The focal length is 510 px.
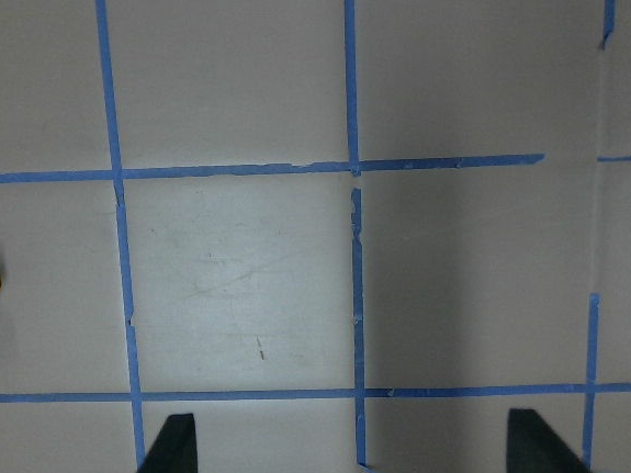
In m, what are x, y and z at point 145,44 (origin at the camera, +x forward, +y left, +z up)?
(0.475, 0.159, 0.180)

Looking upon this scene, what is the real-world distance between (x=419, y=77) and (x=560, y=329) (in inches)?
11.50

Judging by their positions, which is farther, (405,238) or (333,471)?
(333,471)

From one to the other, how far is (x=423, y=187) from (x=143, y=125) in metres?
0.28

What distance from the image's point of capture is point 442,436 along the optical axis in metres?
0.55

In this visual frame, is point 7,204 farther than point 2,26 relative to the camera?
Yes

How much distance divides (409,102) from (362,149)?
2.44 inches

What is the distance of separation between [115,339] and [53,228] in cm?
13.0

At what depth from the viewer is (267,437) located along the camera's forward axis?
0.55m

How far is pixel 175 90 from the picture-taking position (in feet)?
1.58

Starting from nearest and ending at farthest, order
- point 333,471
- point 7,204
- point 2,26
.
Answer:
point 2,26 < point 7,204 < point 333,471

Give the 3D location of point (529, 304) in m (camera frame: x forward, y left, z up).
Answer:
(0.520, -0.217, -0.069)

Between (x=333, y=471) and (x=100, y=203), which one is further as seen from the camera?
(x=333, y=471)

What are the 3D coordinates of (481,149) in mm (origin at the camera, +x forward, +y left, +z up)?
(492, -159, 83)

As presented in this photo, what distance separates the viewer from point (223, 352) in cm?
53.1

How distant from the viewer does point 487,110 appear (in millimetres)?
485

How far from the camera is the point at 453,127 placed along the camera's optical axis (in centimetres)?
48.8

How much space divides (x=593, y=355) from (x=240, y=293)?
0.37 metres

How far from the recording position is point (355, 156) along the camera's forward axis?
493 mm

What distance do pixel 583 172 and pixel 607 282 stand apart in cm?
11.5

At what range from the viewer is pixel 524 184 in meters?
0.50

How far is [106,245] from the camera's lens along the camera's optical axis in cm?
51.1

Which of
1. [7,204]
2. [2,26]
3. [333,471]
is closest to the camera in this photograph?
[2,26]
